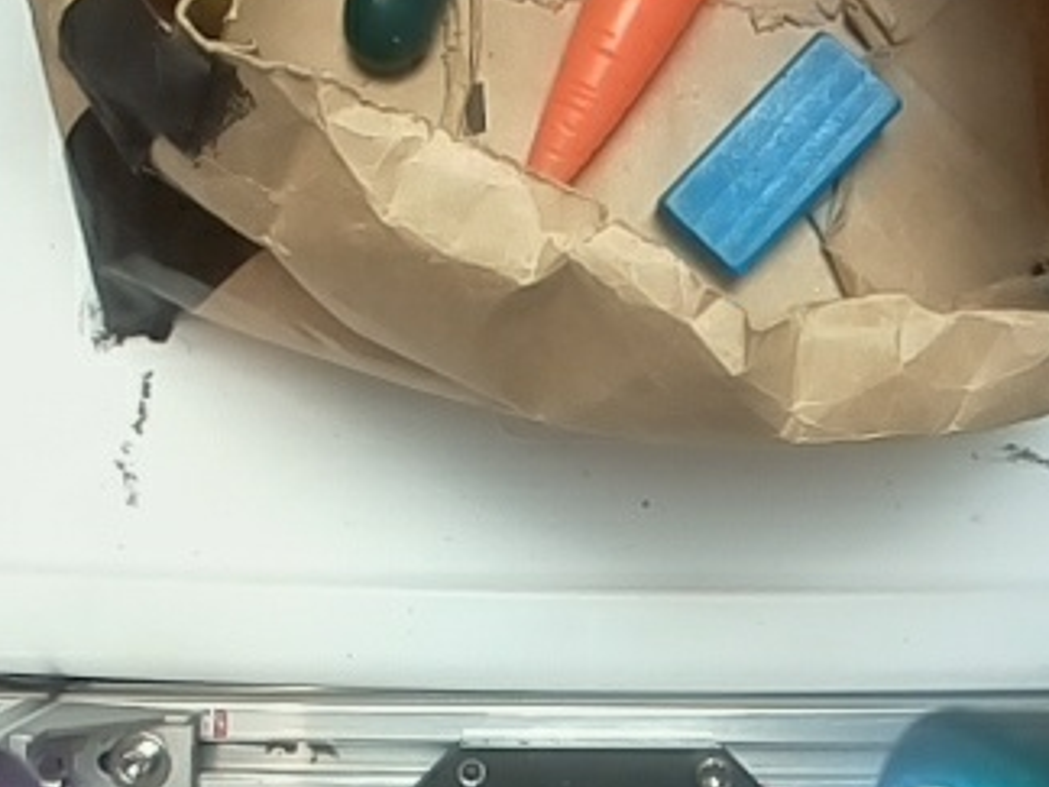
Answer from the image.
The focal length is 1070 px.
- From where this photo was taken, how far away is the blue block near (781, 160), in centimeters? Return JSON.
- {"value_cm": 27.0}
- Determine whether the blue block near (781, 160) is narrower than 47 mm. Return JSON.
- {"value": true}
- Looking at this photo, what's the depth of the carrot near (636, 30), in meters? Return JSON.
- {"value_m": 0.270}
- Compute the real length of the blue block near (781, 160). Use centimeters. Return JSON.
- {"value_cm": 6.2}
